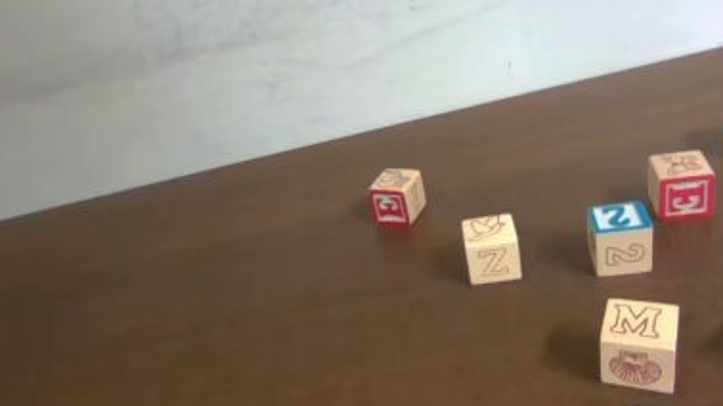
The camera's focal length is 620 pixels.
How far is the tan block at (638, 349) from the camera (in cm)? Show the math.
Real span ≈ 4.0 cm
Endpoints: (635, 387), (642, 301)
Span in pixels = √((642 − 635)² + (387 − 301)²) = 86 px
Depth = focal length × real span / span in pixels = 620 × 4.0 / 86 = 28.8 cm
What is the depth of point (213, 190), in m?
0.598
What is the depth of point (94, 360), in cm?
41.6
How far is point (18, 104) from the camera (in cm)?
60.5
